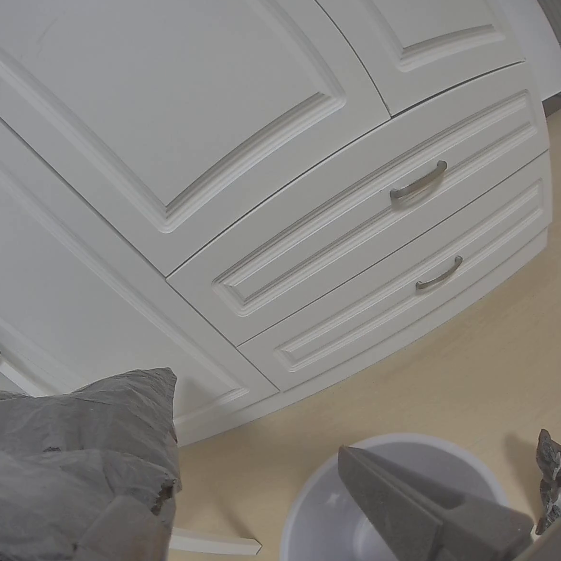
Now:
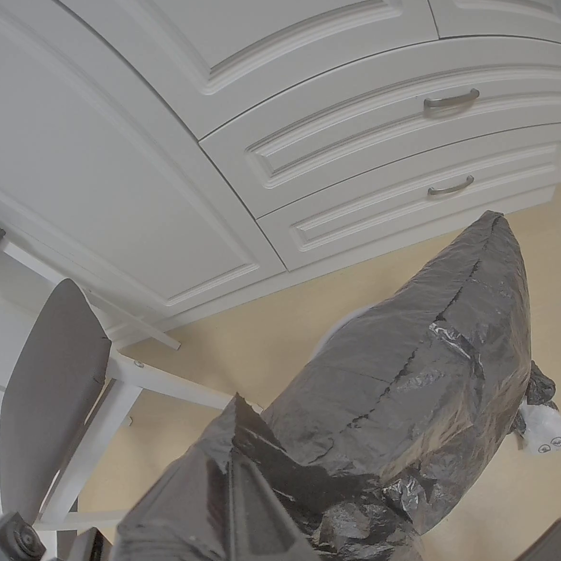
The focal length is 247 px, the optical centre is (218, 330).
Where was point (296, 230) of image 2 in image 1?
[282, 352]
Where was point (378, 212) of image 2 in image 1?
[366, 320]
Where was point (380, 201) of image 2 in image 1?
[366, 309]
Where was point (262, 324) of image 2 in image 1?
[260, 449]
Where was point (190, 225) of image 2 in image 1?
[171, 356]
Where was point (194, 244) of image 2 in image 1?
[178, 373]
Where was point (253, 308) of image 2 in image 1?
[250, 431]
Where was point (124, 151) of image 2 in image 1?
[99, 289]
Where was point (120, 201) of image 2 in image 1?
[101, 334]
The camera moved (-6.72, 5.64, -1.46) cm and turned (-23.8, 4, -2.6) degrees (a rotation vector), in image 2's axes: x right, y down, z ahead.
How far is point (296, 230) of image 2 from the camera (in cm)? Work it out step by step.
Same point in image 1: (282, 352)
Lens distortion: too large to triangulate
Estimated depth ≈ 47.4 cm
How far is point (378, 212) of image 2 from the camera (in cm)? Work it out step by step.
Same point in image 1: (366, 320)
Lens distortion: too large to triangulate
Estimated depth ≈ 41.7 cm
